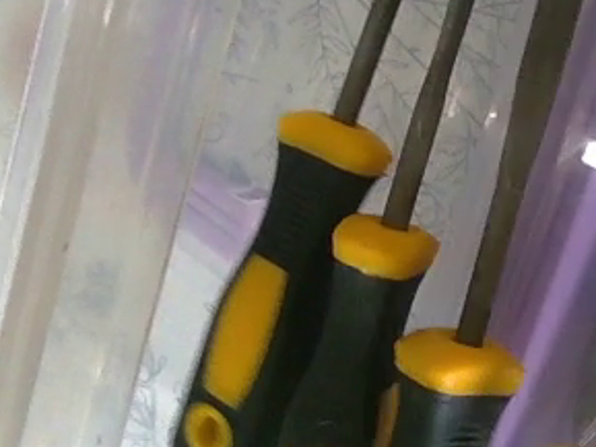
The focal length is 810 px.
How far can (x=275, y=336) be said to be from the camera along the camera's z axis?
112 millimetres

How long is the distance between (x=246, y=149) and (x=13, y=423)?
0.436 ft

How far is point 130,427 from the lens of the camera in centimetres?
26.0

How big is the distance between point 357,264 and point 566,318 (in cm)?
9.5

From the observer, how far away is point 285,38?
0.717 ft

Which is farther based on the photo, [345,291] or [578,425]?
[578,425]

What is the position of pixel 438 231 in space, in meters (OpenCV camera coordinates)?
(0.035, 0.002, 0.197)

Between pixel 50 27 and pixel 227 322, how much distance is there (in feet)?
0.599

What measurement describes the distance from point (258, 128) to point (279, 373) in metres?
0.123

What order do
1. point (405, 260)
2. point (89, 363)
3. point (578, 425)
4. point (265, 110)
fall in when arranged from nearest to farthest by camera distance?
point (405, 260)
point (578, 425)
point (265, 110)
point (89, 363)

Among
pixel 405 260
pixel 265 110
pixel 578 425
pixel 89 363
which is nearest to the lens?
pixel 405 260

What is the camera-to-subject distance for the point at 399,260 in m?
0.102

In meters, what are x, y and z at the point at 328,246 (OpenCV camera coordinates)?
(0.004, 0.003, 0.111)

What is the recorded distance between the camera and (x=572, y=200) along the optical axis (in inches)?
6.97

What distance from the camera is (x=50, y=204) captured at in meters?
0.272

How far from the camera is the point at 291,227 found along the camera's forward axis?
0.112 meters

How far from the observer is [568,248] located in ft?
0.586

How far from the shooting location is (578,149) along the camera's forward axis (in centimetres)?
17.5

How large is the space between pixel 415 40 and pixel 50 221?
0.454 ft

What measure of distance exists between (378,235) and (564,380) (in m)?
0.098

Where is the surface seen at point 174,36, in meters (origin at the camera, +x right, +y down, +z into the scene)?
(-0.035, -0.055, 0.240)

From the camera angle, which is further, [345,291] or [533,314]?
[533,314]

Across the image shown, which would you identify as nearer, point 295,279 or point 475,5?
point 295,279
